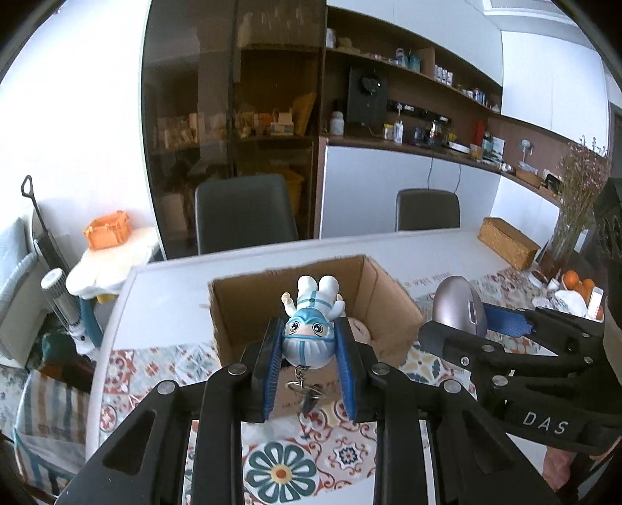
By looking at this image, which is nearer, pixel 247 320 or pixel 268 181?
pixel 247 320

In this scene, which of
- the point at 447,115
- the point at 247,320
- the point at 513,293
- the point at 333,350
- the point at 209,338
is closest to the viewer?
the point at 333,350

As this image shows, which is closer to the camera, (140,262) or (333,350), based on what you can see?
(333,350)

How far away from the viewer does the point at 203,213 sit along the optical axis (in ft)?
2.698

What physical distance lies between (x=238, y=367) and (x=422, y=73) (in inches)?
69.54

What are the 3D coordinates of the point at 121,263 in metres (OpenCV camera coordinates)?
(-0.972, -0.005, 0.961)

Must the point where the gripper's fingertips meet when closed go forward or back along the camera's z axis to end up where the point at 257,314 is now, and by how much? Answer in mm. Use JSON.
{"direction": "forward", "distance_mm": 216}

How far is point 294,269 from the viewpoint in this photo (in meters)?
0.327

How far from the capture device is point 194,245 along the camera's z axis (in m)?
1.237

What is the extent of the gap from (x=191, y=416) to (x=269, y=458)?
265 millimetres

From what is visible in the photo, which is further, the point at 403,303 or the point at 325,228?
the point at 325,228

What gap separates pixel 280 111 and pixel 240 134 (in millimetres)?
257

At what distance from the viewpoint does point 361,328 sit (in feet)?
1.221

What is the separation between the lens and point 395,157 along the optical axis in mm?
1080

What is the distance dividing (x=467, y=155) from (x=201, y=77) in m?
1.794

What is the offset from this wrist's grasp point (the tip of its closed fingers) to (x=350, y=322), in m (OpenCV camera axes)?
(0.069, 0.061, 0.247)

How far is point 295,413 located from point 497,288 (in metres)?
0.641

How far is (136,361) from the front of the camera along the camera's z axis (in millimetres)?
324

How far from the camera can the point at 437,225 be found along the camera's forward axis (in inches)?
33.17

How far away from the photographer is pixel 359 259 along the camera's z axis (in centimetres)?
36.0

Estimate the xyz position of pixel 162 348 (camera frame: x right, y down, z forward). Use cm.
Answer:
(-26.8, 15.5, 35.9)

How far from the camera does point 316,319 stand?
4.02 inches

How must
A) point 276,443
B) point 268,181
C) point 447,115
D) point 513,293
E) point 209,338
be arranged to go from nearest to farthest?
1. point 276,443
2. point 209,338
3. point 513,293
4. point 268,181
5. point 447,115

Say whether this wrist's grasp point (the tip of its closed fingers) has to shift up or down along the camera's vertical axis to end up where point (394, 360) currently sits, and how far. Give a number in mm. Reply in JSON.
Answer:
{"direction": "down", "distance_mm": 94}

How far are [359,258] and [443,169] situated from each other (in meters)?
1.245

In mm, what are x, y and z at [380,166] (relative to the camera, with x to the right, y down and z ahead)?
(360, -487, 1089)

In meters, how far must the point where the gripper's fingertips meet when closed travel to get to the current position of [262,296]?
0.212
